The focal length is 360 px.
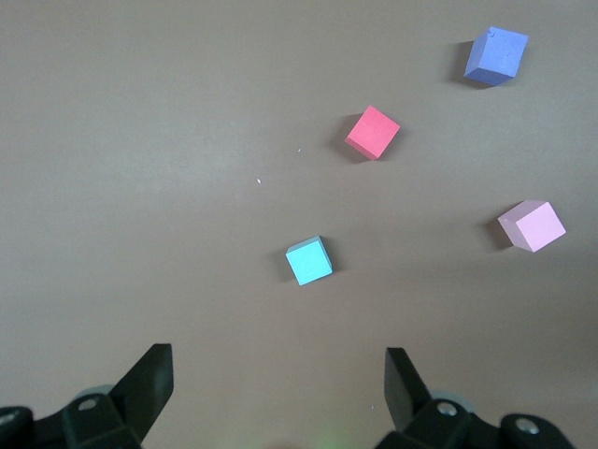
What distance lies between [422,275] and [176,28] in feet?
2.014

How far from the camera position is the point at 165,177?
25.62 inches

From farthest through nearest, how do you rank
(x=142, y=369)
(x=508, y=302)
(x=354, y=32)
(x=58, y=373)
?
(x=58, y=373) > (x=508, y=302) > (x=354, y=32) > (x=142, y=369)

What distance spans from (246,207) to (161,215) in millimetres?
158

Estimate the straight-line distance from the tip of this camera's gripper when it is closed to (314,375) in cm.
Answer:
57.2

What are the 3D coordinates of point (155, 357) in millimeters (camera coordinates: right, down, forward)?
(-55, 49, 136)

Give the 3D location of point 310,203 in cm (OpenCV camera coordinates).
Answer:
(1.6, -4.5, 64.9)

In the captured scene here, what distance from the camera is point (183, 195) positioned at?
654 millimetres

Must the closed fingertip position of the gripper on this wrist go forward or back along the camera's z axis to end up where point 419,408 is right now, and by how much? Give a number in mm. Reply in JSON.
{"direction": "back", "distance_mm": 52}

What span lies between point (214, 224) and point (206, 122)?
18.2cm

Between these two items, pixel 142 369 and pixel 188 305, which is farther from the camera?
pixel 188 305

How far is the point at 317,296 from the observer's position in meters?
0.671

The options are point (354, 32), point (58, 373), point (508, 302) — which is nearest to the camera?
point (354, 32)

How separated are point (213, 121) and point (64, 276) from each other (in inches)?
16.10

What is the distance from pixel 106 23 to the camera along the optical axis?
621 mm

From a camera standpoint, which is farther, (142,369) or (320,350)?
(320,350)

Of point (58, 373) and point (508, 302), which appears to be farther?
point (58, 373)

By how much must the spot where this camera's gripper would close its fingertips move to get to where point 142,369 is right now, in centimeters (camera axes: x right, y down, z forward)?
(-4.6, -1.3, -3.8)

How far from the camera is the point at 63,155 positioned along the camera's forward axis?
0.651m

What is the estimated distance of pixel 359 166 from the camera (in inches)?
25.10

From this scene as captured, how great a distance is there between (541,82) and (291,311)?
58.9 centimetres

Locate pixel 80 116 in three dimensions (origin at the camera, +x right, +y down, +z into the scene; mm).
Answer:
(-395, -200, 641)

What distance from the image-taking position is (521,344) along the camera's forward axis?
667 mm

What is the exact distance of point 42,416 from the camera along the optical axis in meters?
0.721

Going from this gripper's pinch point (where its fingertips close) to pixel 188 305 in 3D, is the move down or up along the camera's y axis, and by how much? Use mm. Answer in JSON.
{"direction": "down", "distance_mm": 83}

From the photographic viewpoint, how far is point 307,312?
67.6cm

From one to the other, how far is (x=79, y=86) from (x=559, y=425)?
1.082 metres
